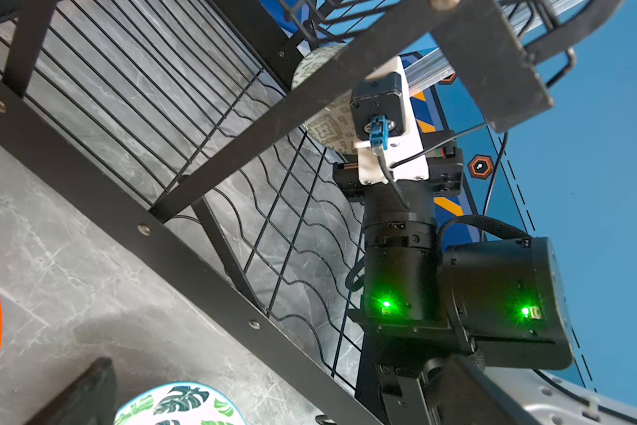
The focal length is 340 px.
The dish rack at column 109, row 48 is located 0.29 meters from the end effector's fingertips.
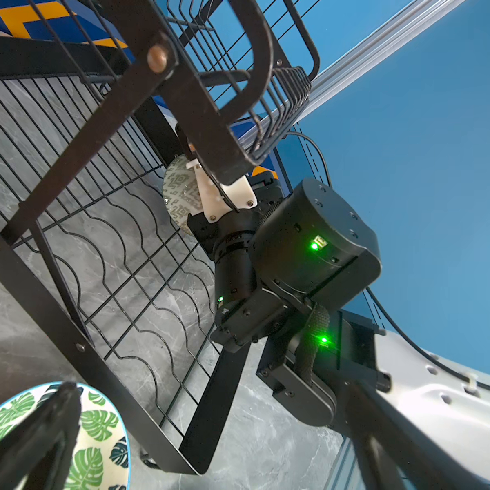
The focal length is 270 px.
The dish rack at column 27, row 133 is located 0.34 meters from the end effector's fingertips.
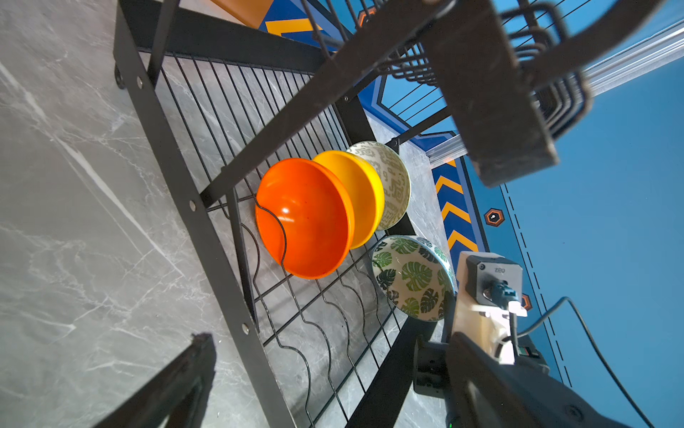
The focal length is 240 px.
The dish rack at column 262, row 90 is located 0.32 meters from the end effector's fingertips.
